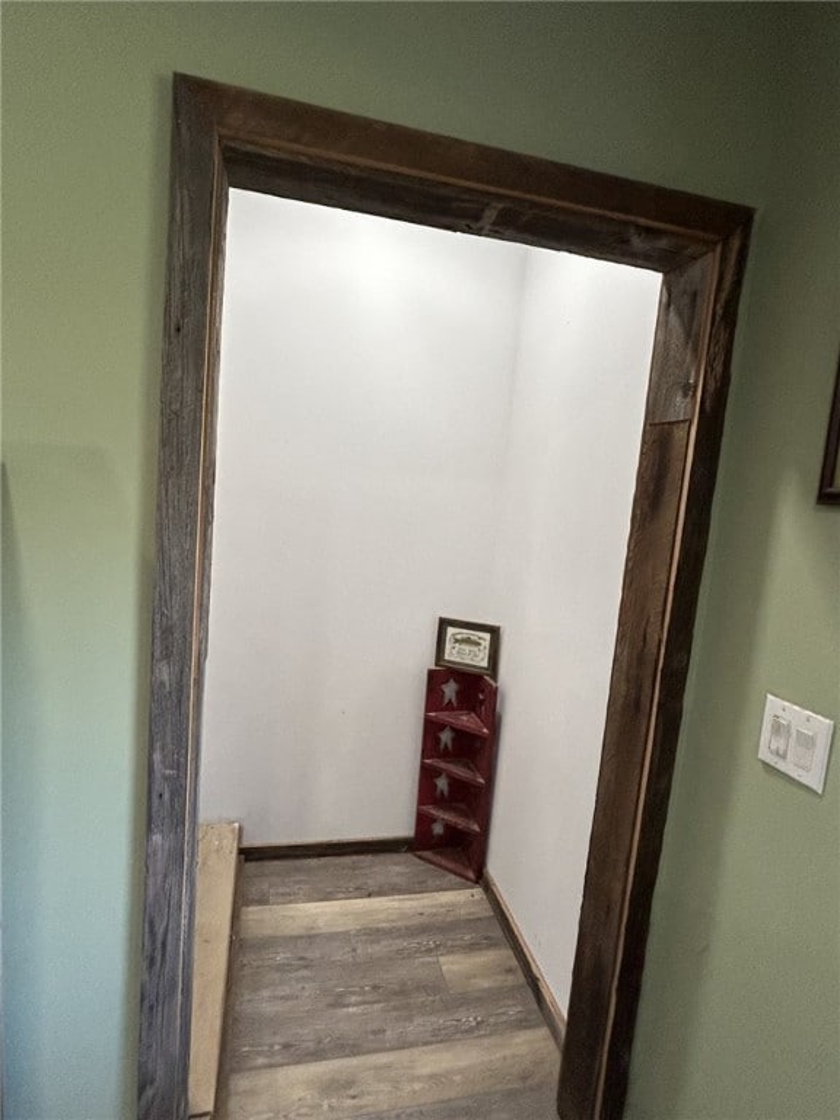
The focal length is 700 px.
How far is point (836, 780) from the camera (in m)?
0.92
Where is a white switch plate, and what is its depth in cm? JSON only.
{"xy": [795, 743], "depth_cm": 96.8}
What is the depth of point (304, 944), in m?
1.73
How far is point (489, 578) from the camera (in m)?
2.10
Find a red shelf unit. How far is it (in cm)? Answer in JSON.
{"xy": [457, 772], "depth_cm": 203.5}
